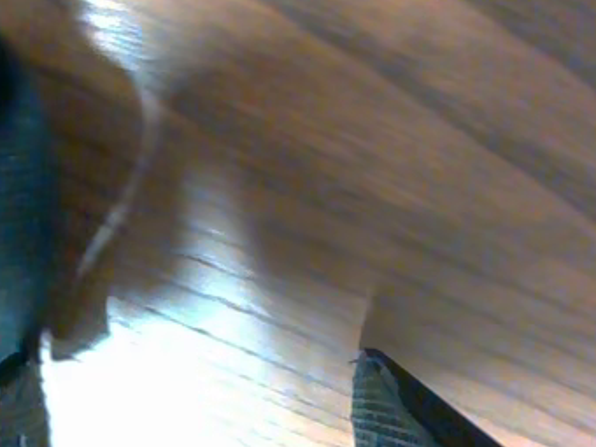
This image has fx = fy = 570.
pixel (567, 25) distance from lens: 3.4 inches
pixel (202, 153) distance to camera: 3.5 inches
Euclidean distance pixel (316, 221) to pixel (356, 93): 0.8 inches
